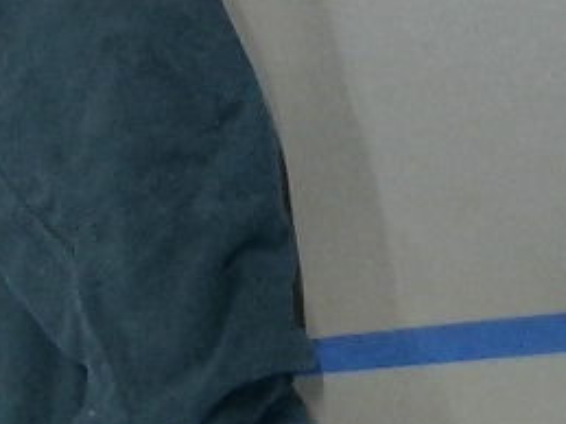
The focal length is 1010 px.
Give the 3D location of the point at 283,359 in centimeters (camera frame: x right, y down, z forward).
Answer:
(0.0, 3.6, 24.9)

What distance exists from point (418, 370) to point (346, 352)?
0.066 feet

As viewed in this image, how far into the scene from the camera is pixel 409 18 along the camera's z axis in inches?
10.32

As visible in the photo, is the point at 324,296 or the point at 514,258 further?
the point at 324,296

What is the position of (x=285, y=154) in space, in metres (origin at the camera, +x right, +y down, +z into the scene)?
(0.001, -0.016, 0.275)

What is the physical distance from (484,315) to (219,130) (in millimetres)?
83

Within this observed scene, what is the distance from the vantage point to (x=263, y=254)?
259mm

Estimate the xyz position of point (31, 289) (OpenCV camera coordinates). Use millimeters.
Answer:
(-72, 22, 299)

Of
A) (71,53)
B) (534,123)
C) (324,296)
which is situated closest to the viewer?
(534,123)

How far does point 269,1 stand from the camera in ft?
0.92

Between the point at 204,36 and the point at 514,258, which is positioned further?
the point at 204,36

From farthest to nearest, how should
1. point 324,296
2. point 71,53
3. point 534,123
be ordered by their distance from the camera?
point 71,53
point 324,296
point 534,123

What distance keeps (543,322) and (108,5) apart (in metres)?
0.14

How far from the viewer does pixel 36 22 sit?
11.82 inches

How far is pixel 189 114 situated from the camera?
0.27 meters

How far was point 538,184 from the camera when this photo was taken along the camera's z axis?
24.7cm

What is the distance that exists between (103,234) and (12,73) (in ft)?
0.21

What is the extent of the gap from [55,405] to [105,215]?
6.2 cm

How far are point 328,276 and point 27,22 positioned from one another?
0.12 meters

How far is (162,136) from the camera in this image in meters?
0.27

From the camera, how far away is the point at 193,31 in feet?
0.88

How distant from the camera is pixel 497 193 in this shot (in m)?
0.25

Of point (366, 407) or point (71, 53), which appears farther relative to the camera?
point (71, 53)
